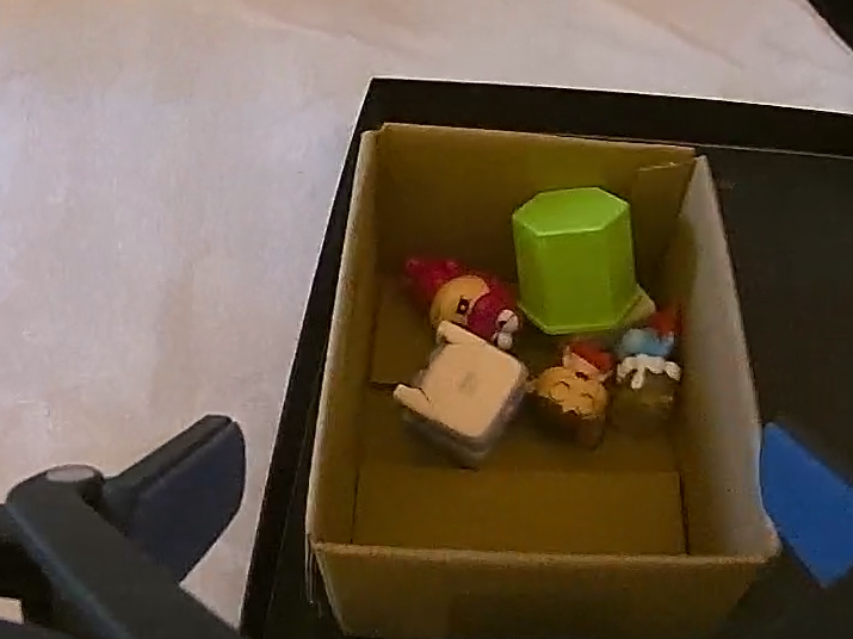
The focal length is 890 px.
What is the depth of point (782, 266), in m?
0.469
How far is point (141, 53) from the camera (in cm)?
56.6
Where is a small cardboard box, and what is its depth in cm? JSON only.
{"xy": [709, 254], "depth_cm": 35.8}
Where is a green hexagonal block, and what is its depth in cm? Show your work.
Position in the image: (578, 260)
Edges: (558, 188), (594, 339)
Apparent span = sqrt((594 - 558)**2 + (339 - 188)**2) = 155 px
Physical span ~ 6.8 cm
Distance from the camera = focal length * physical span / apparent span = 890 * 6.8 / 155 = 39.0 cm
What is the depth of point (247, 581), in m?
0.328
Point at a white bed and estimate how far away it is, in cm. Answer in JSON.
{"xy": [41, 135], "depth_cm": 50.5}
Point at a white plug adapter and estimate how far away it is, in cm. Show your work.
Position in the image: (464, 390)
Edges: (429, 438), (495, 346)
Apparent span = sqrt((495 - 429)**2 + (438 - 346)**2) = 113 px
Physical span ~ 4.6 cm
Distance from the camera = focal length * physical span / apparent span = 890 * 4.6 / 113 = 36.2 cm
